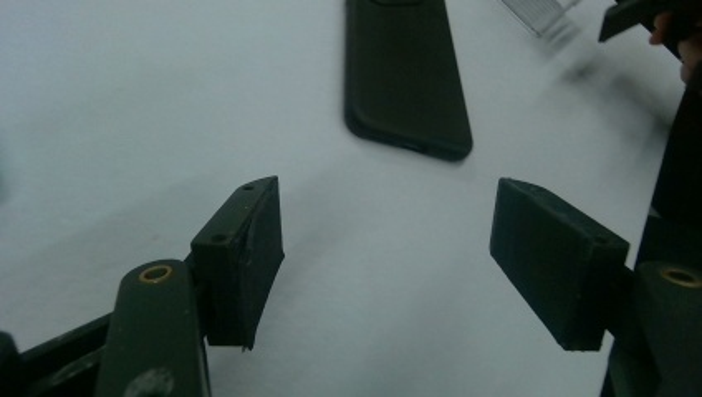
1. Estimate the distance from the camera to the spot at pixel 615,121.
I'd estimate 12.2 in.
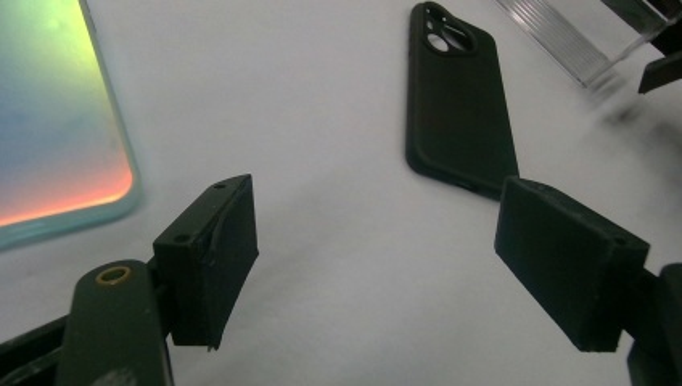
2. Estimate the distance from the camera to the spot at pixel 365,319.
I'd estimate 5.9 in.
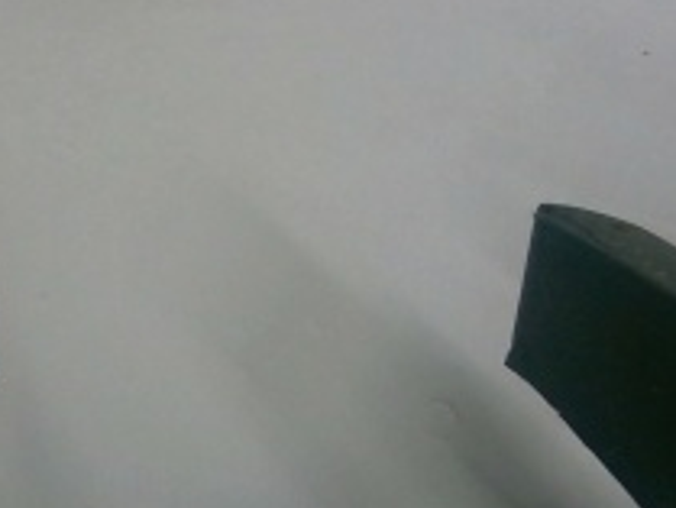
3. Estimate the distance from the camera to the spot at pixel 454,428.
I'd estimate 5.1 in.
